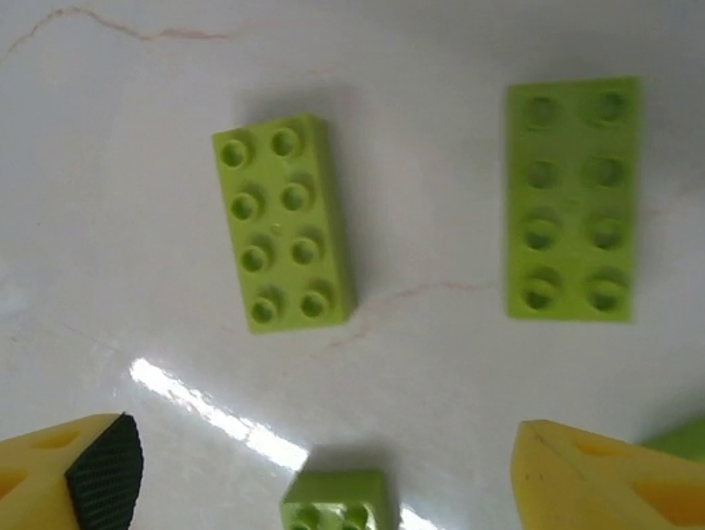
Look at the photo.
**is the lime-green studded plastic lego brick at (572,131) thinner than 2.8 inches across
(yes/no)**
yes

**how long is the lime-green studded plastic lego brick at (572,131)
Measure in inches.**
2.4

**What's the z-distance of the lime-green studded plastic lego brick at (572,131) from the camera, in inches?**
5.4

